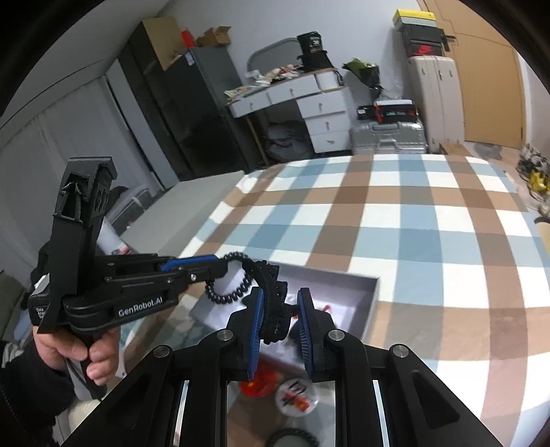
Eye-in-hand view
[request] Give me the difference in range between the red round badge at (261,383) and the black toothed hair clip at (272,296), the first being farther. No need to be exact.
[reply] 2 inches
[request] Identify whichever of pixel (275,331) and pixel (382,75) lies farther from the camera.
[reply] pixel (382,75)
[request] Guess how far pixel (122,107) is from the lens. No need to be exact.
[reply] 75 inches
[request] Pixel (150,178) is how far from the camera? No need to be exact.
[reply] 106 inches
